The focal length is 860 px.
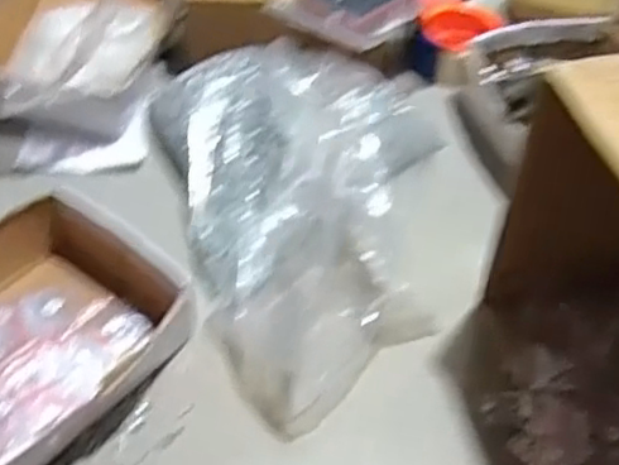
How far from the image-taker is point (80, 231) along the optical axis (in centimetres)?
69.3

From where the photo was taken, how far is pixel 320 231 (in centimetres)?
74.7

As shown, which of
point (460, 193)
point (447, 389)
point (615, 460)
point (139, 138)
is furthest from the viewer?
point (139, 138)

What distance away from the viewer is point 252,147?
0.783 meters

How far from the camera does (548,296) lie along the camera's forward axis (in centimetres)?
72.8

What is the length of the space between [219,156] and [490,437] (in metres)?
0.336

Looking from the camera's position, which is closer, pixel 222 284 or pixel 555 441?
pixel 555 441

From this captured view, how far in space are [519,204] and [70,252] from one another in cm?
37.4

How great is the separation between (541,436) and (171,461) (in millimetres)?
267

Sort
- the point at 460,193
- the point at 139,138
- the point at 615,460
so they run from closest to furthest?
the point at 615,460 < the point at 460,193 < the point at 139,138

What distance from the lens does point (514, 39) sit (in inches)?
35.77

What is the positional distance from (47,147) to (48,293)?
196mm

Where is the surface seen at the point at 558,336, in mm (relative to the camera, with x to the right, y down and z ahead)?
(194, 81, 700)

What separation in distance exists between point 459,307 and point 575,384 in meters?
0.109

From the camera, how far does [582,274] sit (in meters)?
0.735

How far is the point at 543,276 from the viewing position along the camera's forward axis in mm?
740

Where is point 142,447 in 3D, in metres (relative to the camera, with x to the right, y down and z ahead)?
(-0.123, 0.158, 0.623)

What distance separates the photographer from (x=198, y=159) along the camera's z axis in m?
0.784

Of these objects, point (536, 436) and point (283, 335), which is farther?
point (283, 335)

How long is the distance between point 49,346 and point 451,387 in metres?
0.316

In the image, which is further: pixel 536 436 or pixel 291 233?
pixel 291 233

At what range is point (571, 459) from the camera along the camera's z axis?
628 millimetres

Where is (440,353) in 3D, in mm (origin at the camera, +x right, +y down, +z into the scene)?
(103, 96, 703)
